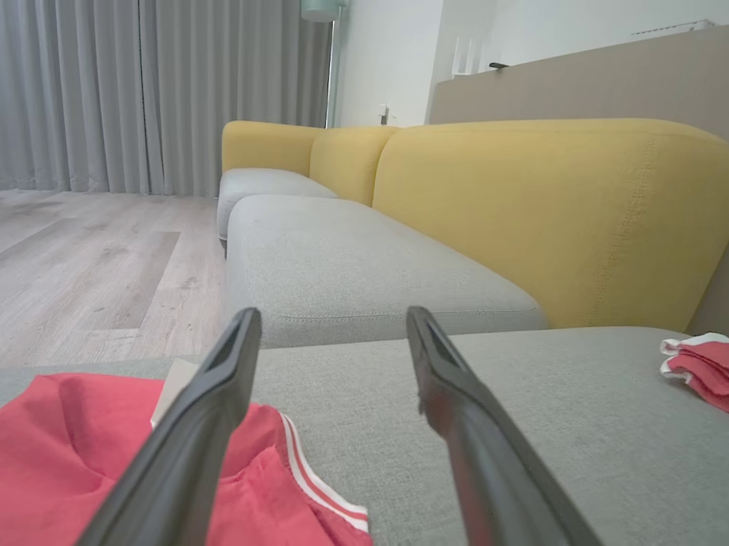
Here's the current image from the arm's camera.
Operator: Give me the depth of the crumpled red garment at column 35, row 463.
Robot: About 0.154 metres
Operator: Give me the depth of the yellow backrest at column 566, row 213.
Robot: About 0.739 metres
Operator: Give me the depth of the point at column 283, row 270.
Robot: About 0.648 metres
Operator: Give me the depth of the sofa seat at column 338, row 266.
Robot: About 0.677 metres
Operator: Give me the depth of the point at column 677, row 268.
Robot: About 0.699 metres
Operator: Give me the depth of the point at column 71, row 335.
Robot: About 0.957 metres
